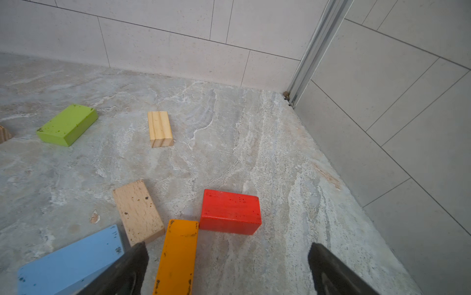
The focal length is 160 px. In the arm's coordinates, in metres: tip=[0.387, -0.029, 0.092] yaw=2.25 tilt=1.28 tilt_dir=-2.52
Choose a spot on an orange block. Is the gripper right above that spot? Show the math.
Orange block: pixel (174, 280)
Spot straight below the gripper: (207, 286)
Error right in the image ≈ -0.029 m
Error up in the image ≈ 0.000 m
Image right, in the arm's axes = (cos(yaw), sin(yaw)) = (cos(2.25), sin(2.25)) = (-0.628, 0.778)
Image up, in the arm's axes = (-sin(yaw), cos(yaw)) = (-0.778, -0.628)
Move = error right × image right + error up × image up = -0.029 × (-0.628, 0.778) + 0.000 × (-0.778, -0.628) = (0.018, -0.023) m
New position = tip + move = (0.387, -0.029) + (0.018, -0.023) = (0.405, -0.052) m
Distance to move = √(0.018² + (-0.023)²) = 0.029 m
Lined up (within 0.02 m)? 0.029 ≥ 0.02, so no
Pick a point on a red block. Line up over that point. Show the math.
Red block: pixel (231, 211)
Spot straight below the gripper: (207, 286)
Error right in the image ≈ 0.015 m
Error up in the image ≈ 0.052 m
Image right, in the arm's axes = (cos(yaw), sin(yaw)) = (cos(2.25), sin(2.25)) = (-0.628, 0.778)
Image up, in the arm's axes = (-sin(yaw), cos(yaw)) = (-0.778, -0.628)
Move = error right × image right + error up × image up = 0.015 × (-0.628, 0.778) + 0.052 × (-0.778, -0.628) = (-0.050, -0.021) m
New position = tip + move = (0.387, -0.029) + (-0.050, -0.021) = (0.337, -0.050) m
Distance to move = √((-0.050)² + (-0.021)²) = 0.054 m
Lined up already (within 0.02 m)? 0.054 ≥ 0.02, so no
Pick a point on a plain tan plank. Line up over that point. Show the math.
Plain tan plank: pixel (159, 123)
Spot straight below the gripper: (207, 286)
Error right in the image ≈ -0.089 m
Error up in the image ≈ 0.178 m
Image right, in the arm's axes = (cos(yaw), sin(yaw)) = (cos(2.25), sin(2.25)) = (-0.628, 0.778)
Image up, in the arm's axes = (-sin(yaw), cos(yaw)) = (-0.778, -0.628)
Move = error right × image right + error up × image up = -0.089 × (-0.628, 0.778) + 0.178 × (-0.778, -0.628) = (-0.083, -0.181) m
New position = tip + move = (0.387, -0.029) + (-0.083, -0.181) = (0.304, -0.210) m
Distance to move = √((-0.083)² + (-0.181)²) = 0.199 m
Lined up already (within 0.02 m)? 0.199 ≥ 0.02, so no
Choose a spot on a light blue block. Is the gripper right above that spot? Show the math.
Light blue block: pixel (61, 272)
Spot straight below the gripper: (207, 286)
Error right in the image ≈ -0.113 m
Error up in the image ≈ 0.001 m
Image right, in the arm's axes = (cos(yaw), sin(yaw)) = (cos(2.25), sin(2.25)) = (-0.628, 0.778)
Image up, in the arm's axes = (-sin(yaw), cos(yaw)) = (-0.778, -0.628)
Move = error right × image right + error up × image up = -0.113 × (-0.628, 0.778) + 0.001 × (-0.778, -0.628) = (0.070, -0.089) m
New position = tip + move = (0.387, -0.029) + (0.070, -0.089) = (0.457, -0.118) m
Distance to move = √(0.070² + (-0.089)²) = 0.113 m
Lined up (within 0.02 m)? 0.113 ≥ 0.02, so no
